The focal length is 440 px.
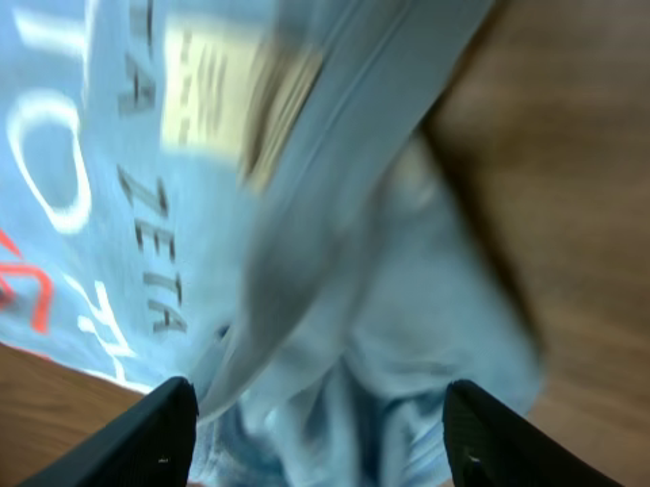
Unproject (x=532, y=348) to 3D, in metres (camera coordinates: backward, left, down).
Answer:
(-0.149, -0.070, 0.035)

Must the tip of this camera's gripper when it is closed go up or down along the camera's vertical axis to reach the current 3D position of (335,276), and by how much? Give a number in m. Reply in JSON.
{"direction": "up", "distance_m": 0.024}

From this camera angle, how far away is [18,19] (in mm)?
116

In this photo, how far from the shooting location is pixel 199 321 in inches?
5.48

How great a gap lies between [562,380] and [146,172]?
14.9cm

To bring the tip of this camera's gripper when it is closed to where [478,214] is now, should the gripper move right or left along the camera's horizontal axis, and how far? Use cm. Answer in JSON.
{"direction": "right", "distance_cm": 5.0}

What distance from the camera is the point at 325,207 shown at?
0.122 meters

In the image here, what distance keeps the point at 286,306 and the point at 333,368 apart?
0.036m

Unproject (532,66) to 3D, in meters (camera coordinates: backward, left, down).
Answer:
(-0.117, -0.056, -0.047)

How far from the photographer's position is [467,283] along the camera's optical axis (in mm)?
141

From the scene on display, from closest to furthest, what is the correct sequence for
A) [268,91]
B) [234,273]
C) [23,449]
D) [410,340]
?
1. [268,91]
2. [234,273]
3. [410,340]
4. [23,449]

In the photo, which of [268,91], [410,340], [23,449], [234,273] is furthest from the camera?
[23,449]

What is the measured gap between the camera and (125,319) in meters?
0.151

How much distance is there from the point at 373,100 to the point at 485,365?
3.83 inches

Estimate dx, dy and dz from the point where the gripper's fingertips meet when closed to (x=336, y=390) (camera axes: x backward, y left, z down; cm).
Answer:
(-6.5, -0.6, 1.9)

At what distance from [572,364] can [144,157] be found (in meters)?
0.149

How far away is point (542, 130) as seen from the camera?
0.402 ft

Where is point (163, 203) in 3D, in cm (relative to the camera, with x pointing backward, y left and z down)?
(-12.4, 4.6, -1.1)

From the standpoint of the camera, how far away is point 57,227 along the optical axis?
0.141 meters

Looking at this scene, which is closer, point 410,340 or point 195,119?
point 195,119

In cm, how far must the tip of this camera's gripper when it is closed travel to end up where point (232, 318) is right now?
4.9

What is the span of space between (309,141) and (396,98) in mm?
26

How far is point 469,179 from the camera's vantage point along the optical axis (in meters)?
0.135

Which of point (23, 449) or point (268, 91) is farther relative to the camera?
point (23, 449)

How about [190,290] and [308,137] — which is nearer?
[308,137]

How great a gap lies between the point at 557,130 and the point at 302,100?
0.233 ft

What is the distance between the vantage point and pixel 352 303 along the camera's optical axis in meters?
0.142
